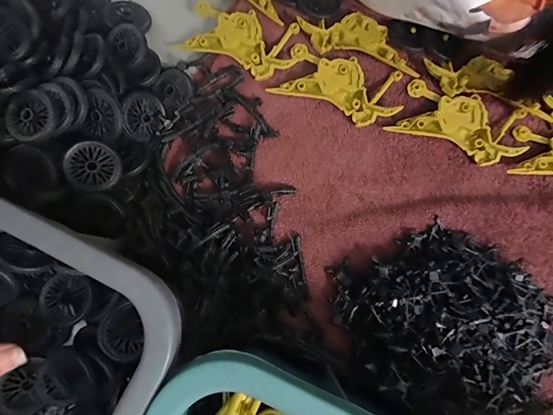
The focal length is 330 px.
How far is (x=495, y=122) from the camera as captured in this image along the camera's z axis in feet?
0.893

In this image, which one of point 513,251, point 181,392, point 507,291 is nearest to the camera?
point 181,392

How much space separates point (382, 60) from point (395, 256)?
0.162 meters

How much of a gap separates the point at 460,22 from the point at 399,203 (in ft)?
0.428

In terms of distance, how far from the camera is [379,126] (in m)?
0.274

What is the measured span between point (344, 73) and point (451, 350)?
0.218 metres

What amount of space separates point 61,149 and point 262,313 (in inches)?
7.45

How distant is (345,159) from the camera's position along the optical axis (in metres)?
0.272

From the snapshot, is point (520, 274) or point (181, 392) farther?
point (520, 274)

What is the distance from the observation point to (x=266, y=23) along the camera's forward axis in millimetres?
285

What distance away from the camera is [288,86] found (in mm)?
275

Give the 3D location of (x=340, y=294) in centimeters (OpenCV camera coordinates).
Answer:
(4.8, 6.6, 24.9)

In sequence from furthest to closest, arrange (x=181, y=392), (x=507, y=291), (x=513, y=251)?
(x=513, y=251) > (x=507, y=291) > (x=181, y=392)

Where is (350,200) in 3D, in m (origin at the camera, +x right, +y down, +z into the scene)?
(0.060, -0.005, 0.266)

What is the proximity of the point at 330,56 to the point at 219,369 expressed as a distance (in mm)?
247

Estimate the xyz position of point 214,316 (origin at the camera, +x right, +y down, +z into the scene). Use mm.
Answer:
(-44, 78, 234)

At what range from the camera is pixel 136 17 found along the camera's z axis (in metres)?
0.285

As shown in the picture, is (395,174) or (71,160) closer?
(71,160)

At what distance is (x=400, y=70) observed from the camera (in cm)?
27.0

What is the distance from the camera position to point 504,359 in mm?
211

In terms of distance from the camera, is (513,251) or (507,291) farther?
(513,251)

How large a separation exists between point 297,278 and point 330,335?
0.161 feet

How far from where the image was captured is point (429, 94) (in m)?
0.270
